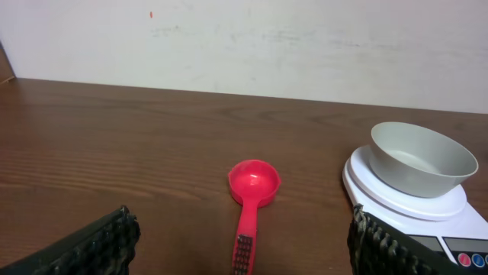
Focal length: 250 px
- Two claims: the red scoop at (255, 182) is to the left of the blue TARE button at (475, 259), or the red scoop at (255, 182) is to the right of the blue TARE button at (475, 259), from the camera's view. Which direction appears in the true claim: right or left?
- left
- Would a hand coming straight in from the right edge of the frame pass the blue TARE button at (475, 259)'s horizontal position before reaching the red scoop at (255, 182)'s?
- yes
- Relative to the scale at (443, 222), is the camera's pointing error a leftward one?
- yes
